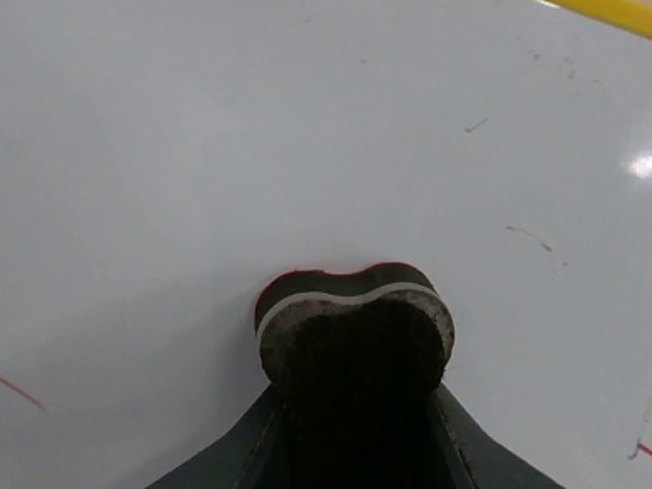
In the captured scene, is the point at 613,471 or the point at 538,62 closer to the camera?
the point at 538,62

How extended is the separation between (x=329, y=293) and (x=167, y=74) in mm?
51

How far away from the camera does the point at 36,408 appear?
146 millimetres

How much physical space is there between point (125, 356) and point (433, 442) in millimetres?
71

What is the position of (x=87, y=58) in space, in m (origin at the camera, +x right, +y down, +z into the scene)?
(-0.044, -0.034, 0.130)

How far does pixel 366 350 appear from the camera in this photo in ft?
0.409

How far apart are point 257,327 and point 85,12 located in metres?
0.066

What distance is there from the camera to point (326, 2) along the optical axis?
12.8 centimetres

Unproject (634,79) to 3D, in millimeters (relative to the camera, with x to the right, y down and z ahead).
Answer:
(61, -32, 131)

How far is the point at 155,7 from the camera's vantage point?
0.420 feet

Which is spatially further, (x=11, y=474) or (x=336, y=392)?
(x=11, y=474)

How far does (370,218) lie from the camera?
0.451ft

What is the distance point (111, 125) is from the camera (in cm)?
13.3

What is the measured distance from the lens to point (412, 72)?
0.131 m

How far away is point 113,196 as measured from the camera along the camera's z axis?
13.6 cm

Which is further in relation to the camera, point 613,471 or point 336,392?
point 613,471

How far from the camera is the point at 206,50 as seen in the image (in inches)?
5.11

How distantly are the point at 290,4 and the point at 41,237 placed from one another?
0.219 ft

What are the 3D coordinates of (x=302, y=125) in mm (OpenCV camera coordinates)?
(-4, -23, 133)

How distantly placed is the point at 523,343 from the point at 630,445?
3.9 centimetres
